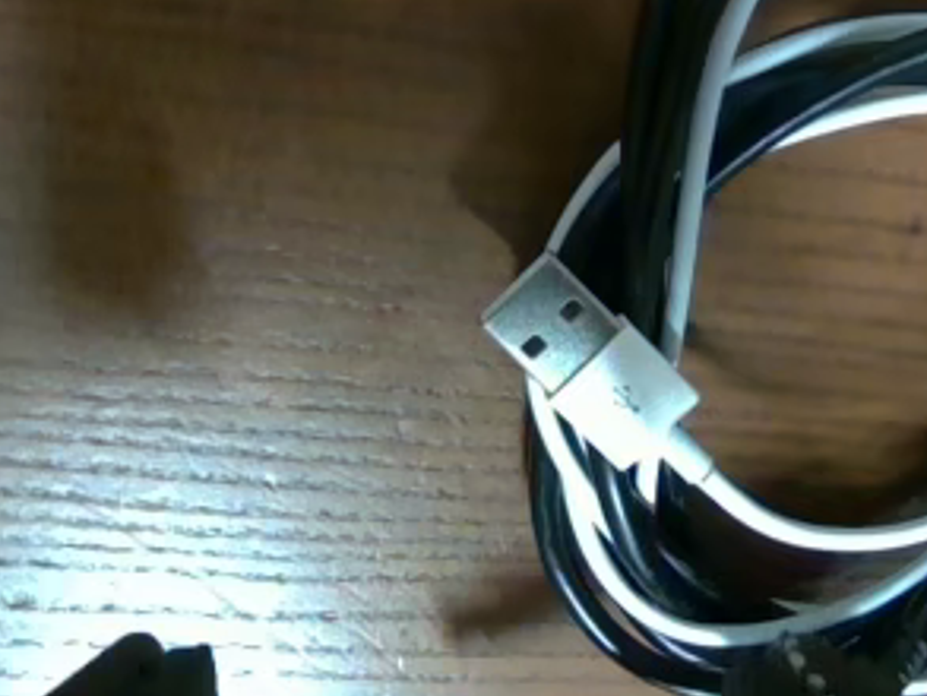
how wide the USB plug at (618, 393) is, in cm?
Approximately 1.3 cm.

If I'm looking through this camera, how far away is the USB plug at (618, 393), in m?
Approximately 0.122 m.

